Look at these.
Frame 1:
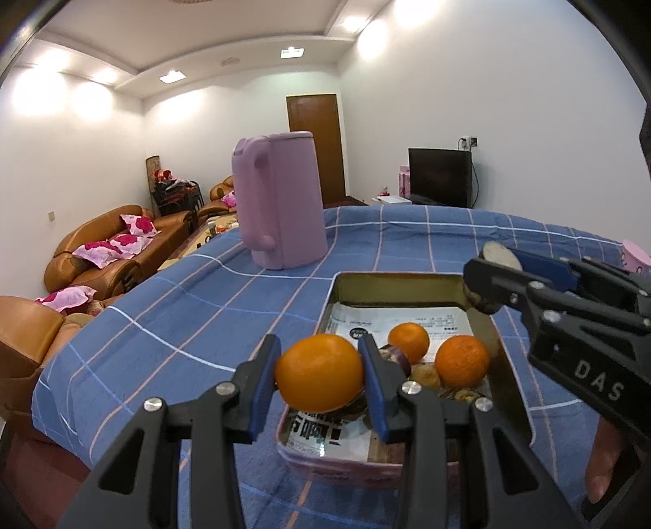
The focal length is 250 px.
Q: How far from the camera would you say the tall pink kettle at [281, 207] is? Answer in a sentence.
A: From where the picture was taken, the tall pink kettle at [281, 207] is about 357 mm away.
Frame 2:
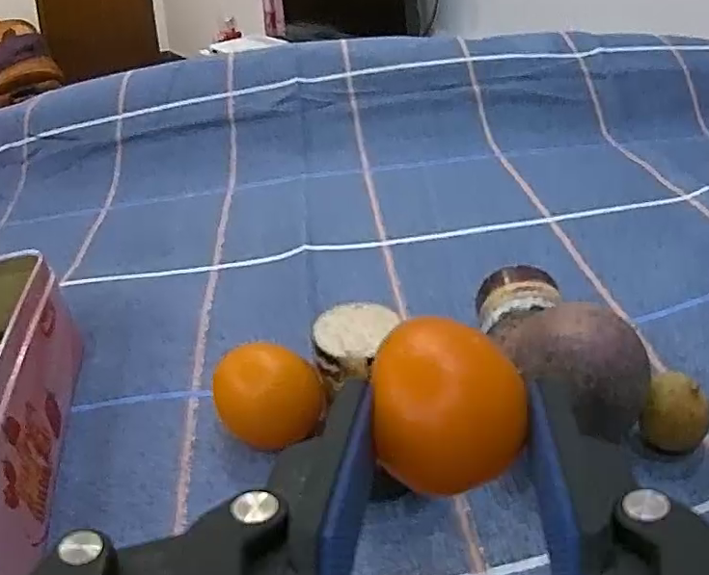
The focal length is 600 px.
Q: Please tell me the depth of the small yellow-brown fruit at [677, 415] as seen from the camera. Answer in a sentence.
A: From the lens, the small yellow-brown fruit at [677, 415] is about 163 mm away.
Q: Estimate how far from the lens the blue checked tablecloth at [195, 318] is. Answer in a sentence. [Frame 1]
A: The depth of the blue checked tablecloth at [195, 318] is 283 mm.
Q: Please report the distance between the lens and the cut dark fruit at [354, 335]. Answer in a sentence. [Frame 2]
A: The range from the camera to the cut dark fruit at [354, 335] is 201 mm.
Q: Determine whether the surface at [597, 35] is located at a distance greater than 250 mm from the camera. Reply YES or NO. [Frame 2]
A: YES.
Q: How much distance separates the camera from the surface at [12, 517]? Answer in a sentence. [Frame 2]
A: The surface at [12, 517] appears at a camera distance of 154 mm.
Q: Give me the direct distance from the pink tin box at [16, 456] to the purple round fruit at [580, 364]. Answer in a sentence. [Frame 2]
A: distance from the pink tin box at [16, 456] to the purple round fruit at [580, 364] is roughly 182 mm
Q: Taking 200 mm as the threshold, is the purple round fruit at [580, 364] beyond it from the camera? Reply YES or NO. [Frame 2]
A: NO.
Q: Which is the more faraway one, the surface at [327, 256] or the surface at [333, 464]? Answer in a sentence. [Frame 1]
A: Of the pair the surface at [327, 256] and the surface at [333, 464], the one farther out is the surface at [327, 256].
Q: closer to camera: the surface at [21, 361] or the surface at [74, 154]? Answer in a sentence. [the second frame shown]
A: Of the surface at [21, 361] and the surface at [74, 154], the camera is closer to the surface at [21, 361].
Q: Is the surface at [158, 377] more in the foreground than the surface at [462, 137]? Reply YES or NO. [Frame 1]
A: YES.
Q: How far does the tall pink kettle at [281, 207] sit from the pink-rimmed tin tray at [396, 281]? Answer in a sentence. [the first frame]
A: Between the pink-rimmed tin tray at [396, 281] and the tall pink kettle at [281, 207], the distance is 202 mm.
